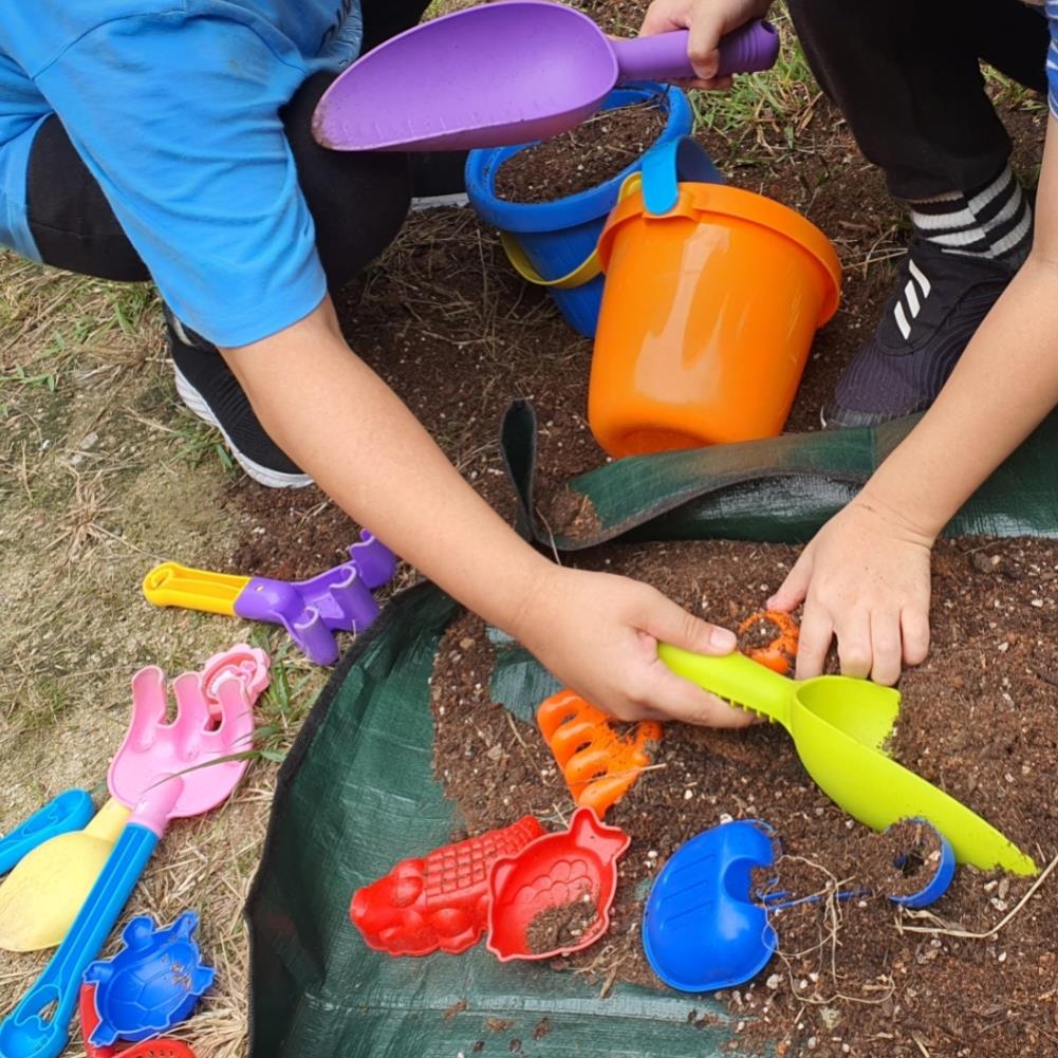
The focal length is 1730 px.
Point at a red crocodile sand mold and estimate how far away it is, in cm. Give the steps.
Position in the image: (435, 894)
Edges: (366, 941), (542, 829)
Size in pixels = √((542 - 366)² + (941 - 829)²) = 209 px
True size ≈ 11.4 cm
Distance from the camera = focal length · true size / size in pixels = 1730 · 11.4 / 209 = 94.4 cm
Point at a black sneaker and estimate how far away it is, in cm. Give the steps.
Position in the image: (917, 335)
Edges: (848, 426), (979, 257)
Size in pixels = √((979 - 848)² + (426 - 257)²) = 214 px
True size ≈ 13.7 cm
Distance from the camera = focal length · true size / size in pixels = 1730 · 13.7 / 214 = 110.8 cm
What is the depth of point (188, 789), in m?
1.10
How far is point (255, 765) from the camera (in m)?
1.11
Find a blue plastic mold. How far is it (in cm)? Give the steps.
Position in the image: (711, 911)
Edges: (688, 989), (739, 820)
Size in pixels = √((739 - 688)² + (989 - 820)²) = 177 px
True size ≈ 9.1 cm
Distance from the camera = focal length · true size / size in pixels = 1730 · 9.1 / 177 = 88.9 cm
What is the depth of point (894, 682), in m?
0.93
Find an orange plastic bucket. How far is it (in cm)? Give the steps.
Position in the image: (705, 318)
Edges: (629, 453), (773, 202)
Size in pixels = √((773 - 629)² + (453 - 202)²) = 289 px
True size ≈ 18.2 cm
Distance from the camera = focal length · true size / size in pixels = 1730 · 18.2 / 289 = 108.9 cm
